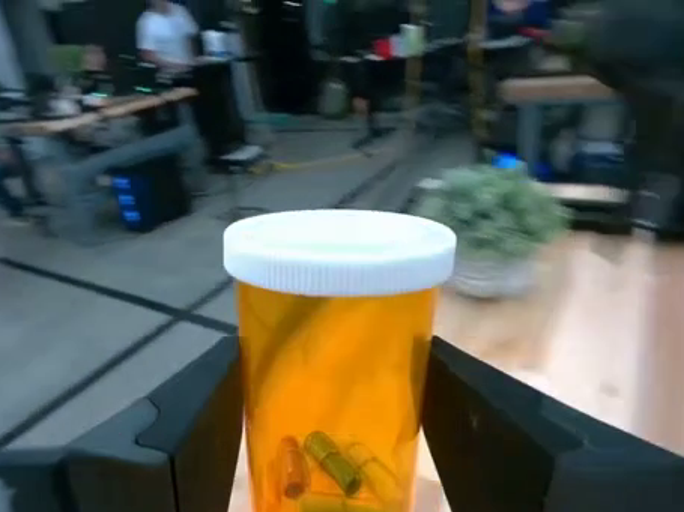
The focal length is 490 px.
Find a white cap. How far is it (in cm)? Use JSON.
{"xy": [305, 252], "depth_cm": 8.1}
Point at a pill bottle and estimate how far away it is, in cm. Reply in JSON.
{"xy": [338, 271], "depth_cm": 7.9}
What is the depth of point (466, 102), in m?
3.979
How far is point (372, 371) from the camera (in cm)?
8.5
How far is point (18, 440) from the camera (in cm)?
179.7
